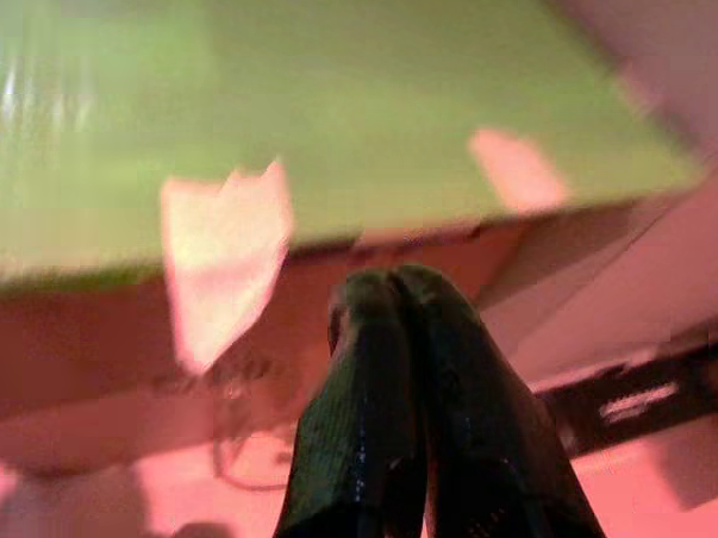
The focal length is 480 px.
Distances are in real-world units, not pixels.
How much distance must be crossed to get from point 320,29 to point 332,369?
0.916ft

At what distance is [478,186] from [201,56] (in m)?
0.164

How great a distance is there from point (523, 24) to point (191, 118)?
26.2 centimetres

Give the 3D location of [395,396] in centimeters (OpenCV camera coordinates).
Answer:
(0.5, 1.7, 6.3)

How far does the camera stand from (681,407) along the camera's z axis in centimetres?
79.6

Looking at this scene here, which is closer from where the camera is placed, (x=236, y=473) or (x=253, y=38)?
(x=253, y=38)

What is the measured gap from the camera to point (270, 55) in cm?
27.1

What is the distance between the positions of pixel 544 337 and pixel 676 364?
472 mm

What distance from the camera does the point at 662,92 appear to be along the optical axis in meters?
0.310

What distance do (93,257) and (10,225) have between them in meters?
0.034

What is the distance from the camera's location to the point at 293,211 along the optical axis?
21.5 centimetres

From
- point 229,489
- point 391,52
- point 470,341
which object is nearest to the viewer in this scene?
point 470,341

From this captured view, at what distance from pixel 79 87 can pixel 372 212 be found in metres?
0.152

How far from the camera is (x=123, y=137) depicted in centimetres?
21.7

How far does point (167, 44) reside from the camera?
258mm

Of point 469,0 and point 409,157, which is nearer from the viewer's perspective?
point 409,157

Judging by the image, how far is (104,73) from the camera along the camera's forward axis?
237mm

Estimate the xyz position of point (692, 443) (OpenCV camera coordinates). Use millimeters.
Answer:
(598, 313, 855)

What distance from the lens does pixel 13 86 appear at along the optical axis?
0.726 ft

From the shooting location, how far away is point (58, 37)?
245mm

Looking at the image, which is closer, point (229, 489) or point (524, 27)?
point (524, 27)

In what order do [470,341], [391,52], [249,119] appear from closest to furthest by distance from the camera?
1. [470,341]
2. [249,119]
3. [391,52]

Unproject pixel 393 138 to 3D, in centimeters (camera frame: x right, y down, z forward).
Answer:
(1.9, -7.0, 25.5)
